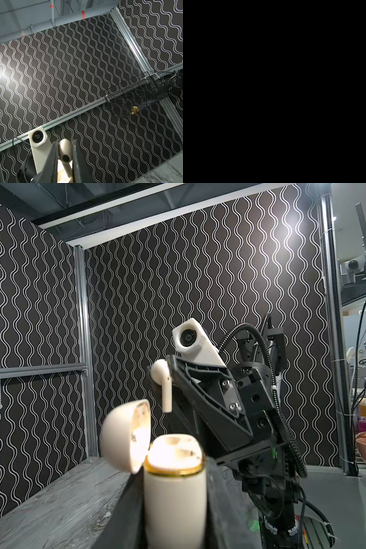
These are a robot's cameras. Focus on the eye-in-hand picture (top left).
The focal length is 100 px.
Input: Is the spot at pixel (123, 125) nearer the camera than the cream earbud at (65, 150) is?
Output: No.
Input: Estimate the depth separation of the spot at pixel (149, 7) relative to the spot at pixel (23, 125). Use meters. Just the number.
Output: 0.192
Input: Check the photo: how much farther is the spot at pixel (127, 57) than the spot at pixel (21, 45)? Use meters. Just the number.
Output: 0.242
